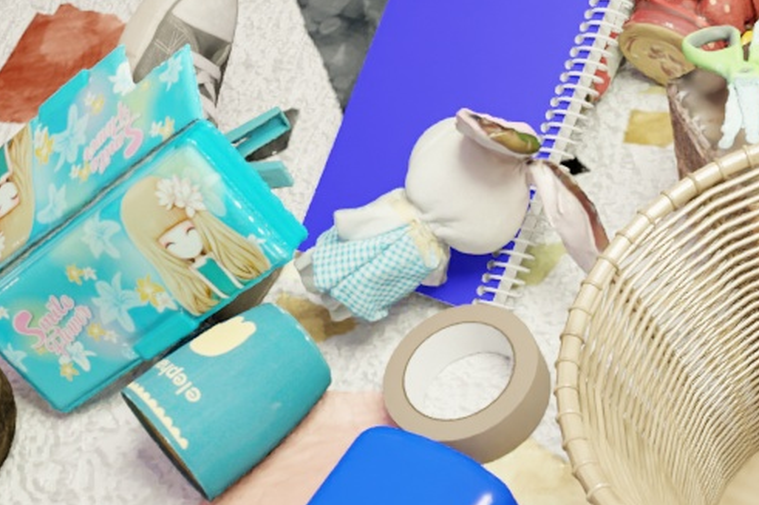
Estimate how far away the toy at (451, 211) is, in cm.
83.0
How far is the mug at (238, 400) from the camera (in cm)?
84.9
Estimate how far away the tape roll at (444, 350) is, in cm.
81.7
